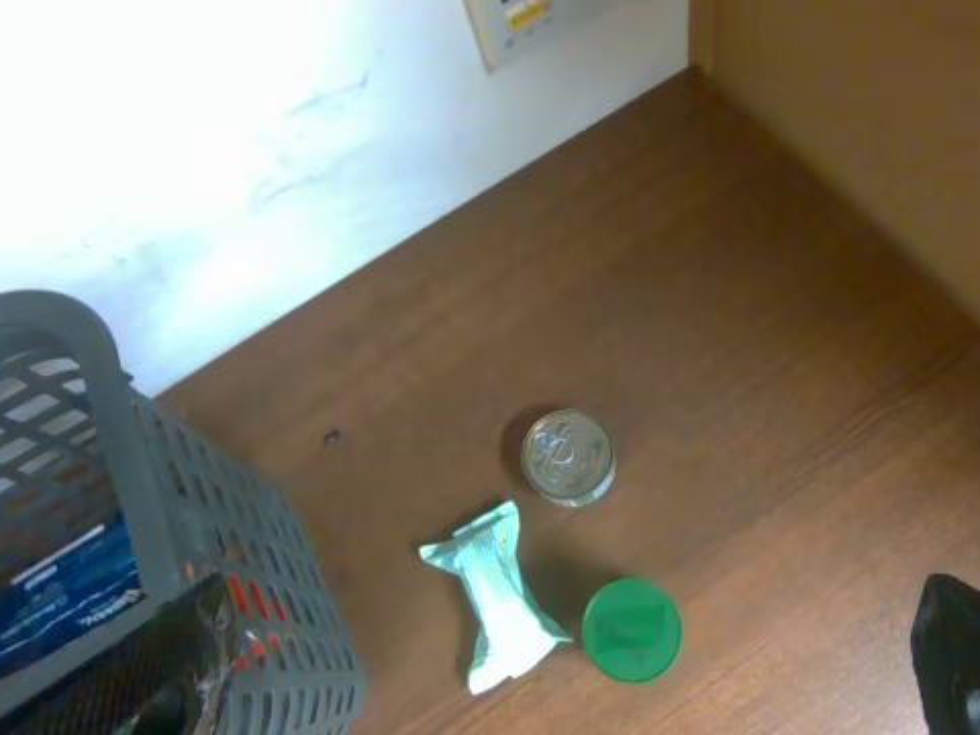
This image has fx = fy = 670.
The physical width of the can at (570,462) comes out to 80 mm.
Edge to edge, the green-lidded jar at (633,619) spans 64 mm.
